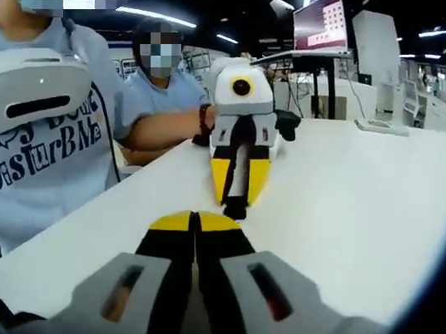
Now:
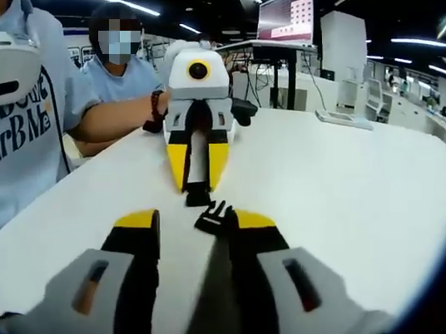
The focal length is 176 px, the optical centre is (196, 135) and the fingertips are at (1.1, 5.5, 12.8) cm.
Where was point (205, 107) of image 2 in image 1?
[250, 122]
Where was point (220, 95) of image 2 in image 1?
[264, 110]
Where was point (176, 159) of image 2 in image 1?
[219, 174]
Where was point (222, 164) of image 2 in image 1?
[262, 180]
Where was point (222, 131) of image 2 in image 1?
[264, 147]
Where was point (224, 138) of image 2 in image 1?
[265, 154]
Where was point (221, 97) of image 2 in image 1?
[266, 112]
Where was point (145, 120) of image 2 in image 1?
[194, 134]
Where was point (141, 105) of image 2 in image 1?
[189, 119]
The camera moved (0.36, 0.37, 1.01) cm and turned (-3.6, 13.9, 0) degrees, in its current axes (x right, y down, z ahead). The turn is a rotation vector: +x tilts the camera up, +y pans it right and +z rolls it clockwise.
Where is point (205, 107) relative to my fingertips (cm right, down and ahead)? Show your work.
In image 1: (250, 122)
Lens distortion: small
Without the rotation = (250, 122) rotated by (3.6, -13.9, 0) degrees = (206, 112)
Shift in y = 112 - 107 = 5 px, too small to triangulate
Estimated depth ≈ 22.9 cm
Right of the camera = (x - centre x) · depth / focal length = (205 - 196) · 22.9 / 176 = 1.2 cm
Down from the camera = (y - centre y) · depth / focal length = (107 - 135) · 22.9 / 176 = -3.6 cm
Offset = (right, down, depth) - fingertips = (1.2, -3.6, 22.9) - (1.1, 5.5, 12.8) = (0.1, -9.1, 10.1) cm
Between the fingers? no
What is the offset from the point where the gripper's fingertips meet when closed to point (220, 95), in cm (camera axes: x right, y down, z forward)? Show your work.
In image 1: (264, 110)
Lens distortion: small
Without the rotation = (264, 110) rotated by (3.6, -13.9, 0) degrees = (219, 100)
Shift in y = 100 - 95 = 5 px, too small to triangulate
Estimated depth ≈ 21.8 cm
Right of the camera = (x - centre x) · depth / focal length = (220 - 196) · 21.8 / 176 = 3.0 cm
Down from the camera = (y - centre y) · depth / focal length = (95 - 135) · 21.8 / 176 = -5.0 cm
Offset = (right, down, depth) - fingertips = (3.0, -5.0, 21.8) - (1.1, 5.5, 12.8) = (1.9, -10.5, 9.0) cm
Between the fingers? no
